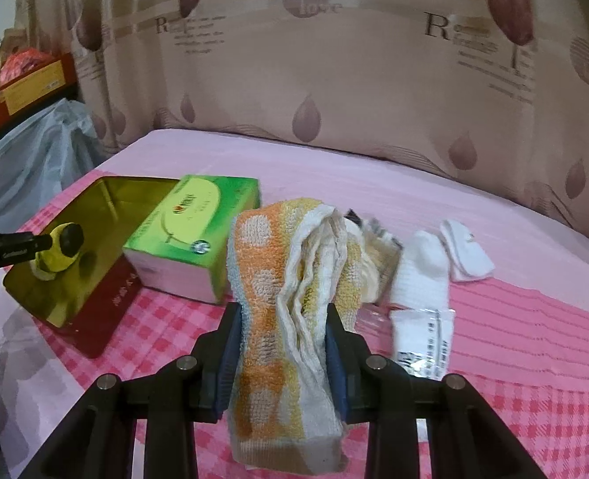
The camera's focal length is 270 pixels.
I need to know which is nearer the camera, the green tissue box at (194, 233) or the bed at (504, 215). Reply in plain English.
Of the green tissue box at (194, 233) and the bed at (504, 215), the shallower in depth is the green tissue box.
What's the distance to the spot at (298, 175) from the camera position? Reply in plain English.
Seen from the camera, the spot at (298, 175) lies at a depth of 42.1 cm.
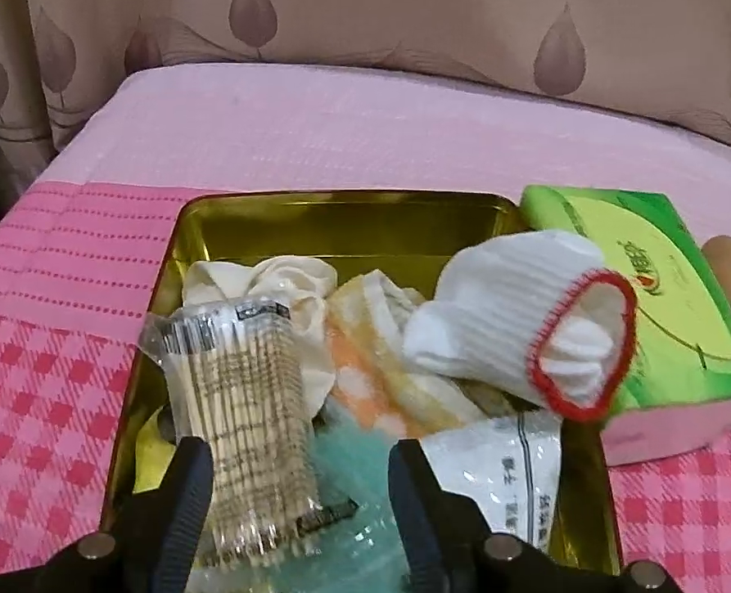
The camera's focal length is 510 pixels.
I need to know which is nearer the camera, the gold metal tray at (349, 209) or the orange-and-white cloth at (381, 373). Reply in plain English.
Of the gold metal tray at (349, 209) and the orange-and-white cloth at (381, 373), the shallower in depth is the orange-and-white cloth.
What's the distance to the green tissue pack at (652, 324) from the camera position? Reply in plain English.
Seen from the camera, the green tissue pack at (652, 324) lies at a depth of 18.5 cm.
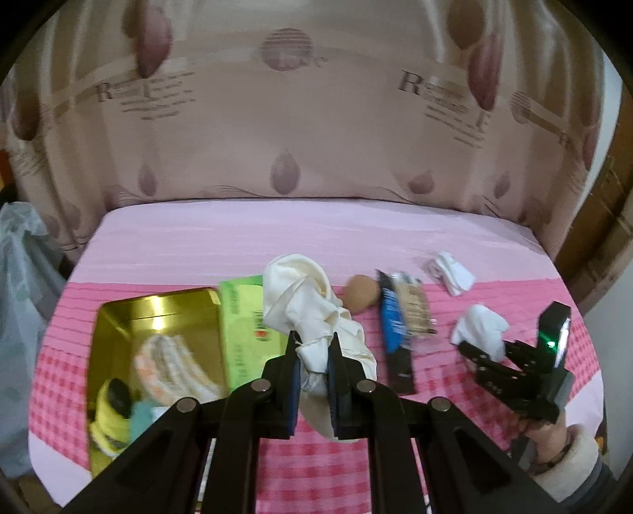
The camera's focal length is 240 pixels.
I need to know which is nearer the camera, the green tissue pack at (241, 324) or the gold tray at (158, 312). Reply in plain English.
Of the green tissue pack at (241, 324) and the gold tray at (158, 312), the shallower in depth is the green tissue pack.
What's the distance to the spot at (325, 323) from the camera position? Reply in plain English.
Seen from the camera, the spot at (325, 323) lies at a depth of 12.5 cm.
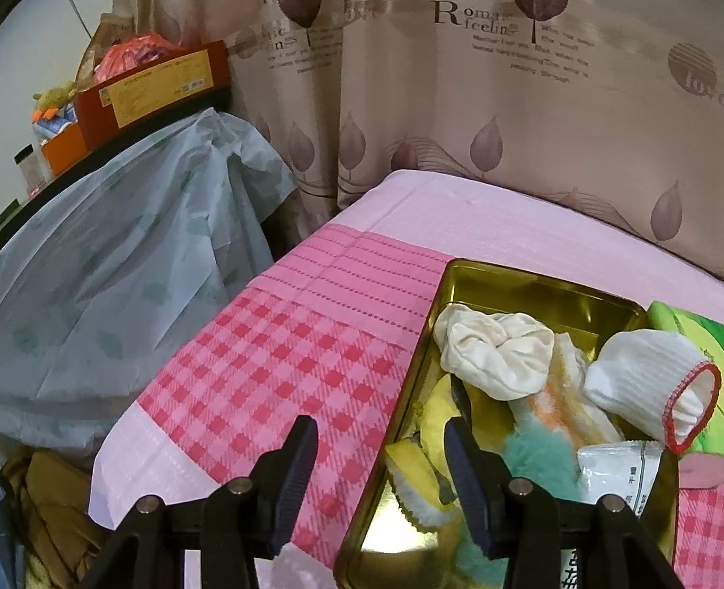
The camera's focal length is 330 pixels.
I need to know which is nearer the camera, the curtain at (492, 102) or the covered shelf at (110, 245). Reply in plain English.
Of the curtain at (492, 102) and the covered shelf at (110, 245), the shallower in depth is the curtain.
What's the distance to the red cuff at (651, 378) from the camera position? Reply in plain English.
Seen from the camera, the red cuff at (651, 378) lies at a depth of 11.5 cm.
